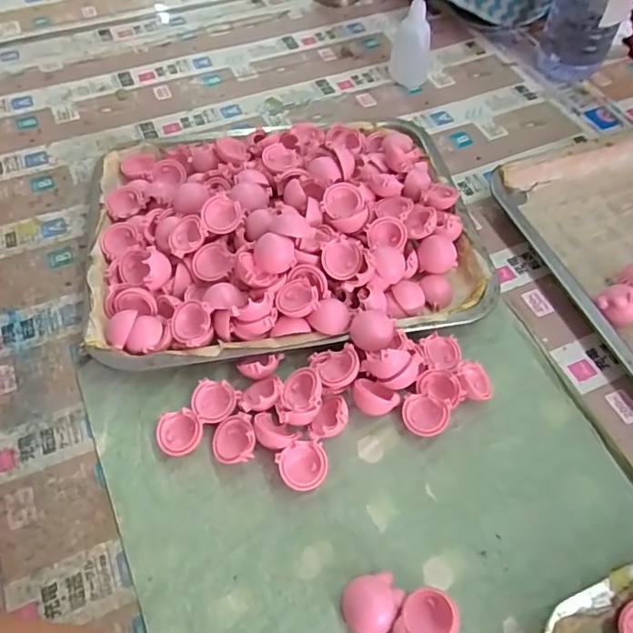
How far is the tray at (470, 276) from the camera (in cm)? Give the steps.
Edge pixels: (84, 276), (474, 221)
Physical span: about 31.2 cm
Apparent span = sqrt((474 - 84)^2 + (276 - 221)^2) = 394 px
Focal length: about 550 px
Depth = focal length * physical span / apparent span = 550 * 31.2 / 394 = 43.6 cm
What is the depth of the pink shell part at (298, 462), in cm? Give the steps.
Edge pixels: (275, 462), (328, 462)
Physical span: about 3.3 cm
Apparent span = 328 - 275 = 53 px
Depth = focal length * physical span / apparent span = 550 * 3.3 / 53 = 34.2 cm
